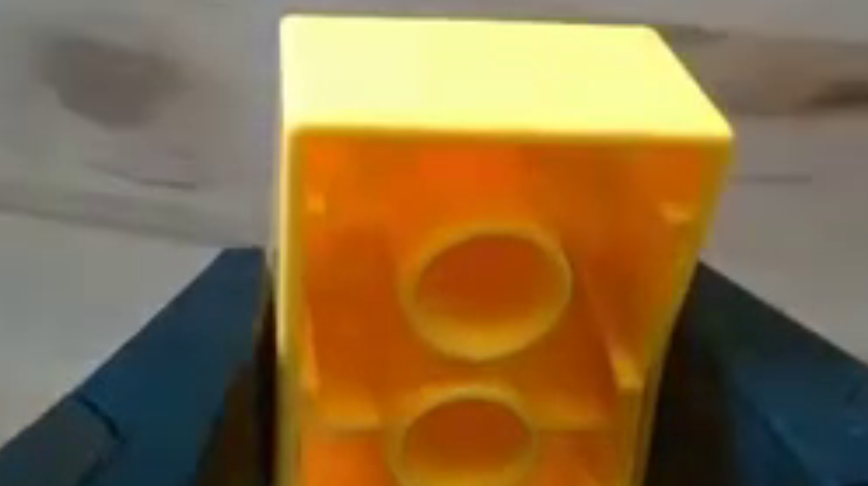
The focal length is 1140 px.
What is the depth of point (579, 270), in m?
0.084
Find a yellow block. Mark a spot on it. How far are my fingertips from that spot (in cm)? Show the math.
Where the fingertips would meet: at (439, 289), depth ≈ 10.9 cm
Yellow block: at (505, 148), depth ≈ 7.9 cm
Ahead = object depth - fingertip depth = 7.9 - 10.9 = -3.0 cm
Right of the fingertips ≈ 0.2 cm
Down from the fingertips ≈ -1.5 cm
Distance = √(ahead² + right² + down²) = √((-3.0)² + 0.2² + (-1.5)²) = 3.4 cm
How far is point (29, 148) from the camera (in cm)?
24.0
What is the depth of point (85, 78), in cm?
23.2
